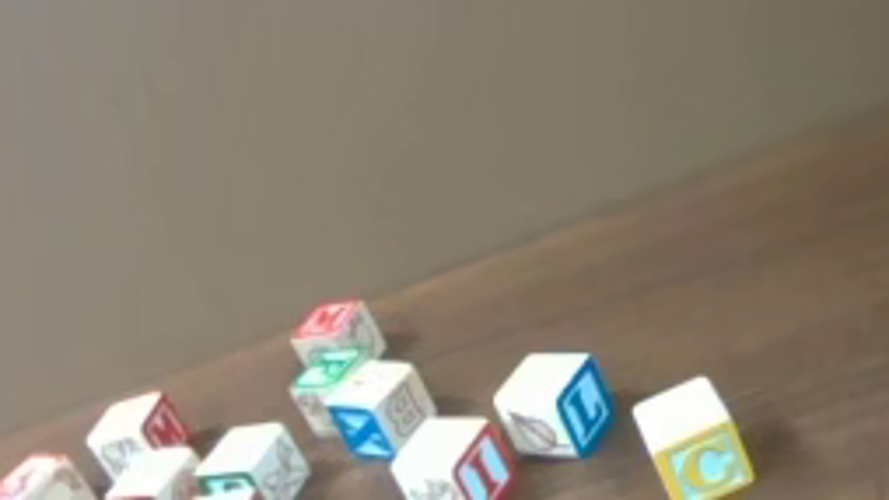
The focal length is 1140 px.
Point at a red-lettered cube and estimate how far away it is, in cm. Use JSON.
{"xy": [148, 498], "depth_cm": 48.5}
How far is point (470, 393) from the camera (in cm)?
51.7
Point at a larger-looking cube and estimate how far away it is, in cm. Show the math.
Pixel: (551, 403)
Edges: (495, 405), (610, 405)
Size in the image = 610 − 495 = 115 px
Physical size ≈ 4.5 cm
Distance = focal length × physical size ÷ size in the image = 1140 × 4.5 ÷ 115 = 44.6 cm
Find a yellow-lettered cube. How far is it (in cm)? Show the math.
Pixel: (684, 424)
Edges: (669, 392), (718, 497)
Size in the image = √((718 − 669)² + (497 − 392)²) = 116 px
Physical size ≈ 3.9 cm
Distance = focal length × physical size ÷ size in the image = 1140 × 3.9 ÷ 116 = 38.3 cm
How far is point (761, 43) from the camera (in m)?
0.613
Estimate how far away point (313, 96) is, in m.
0.605
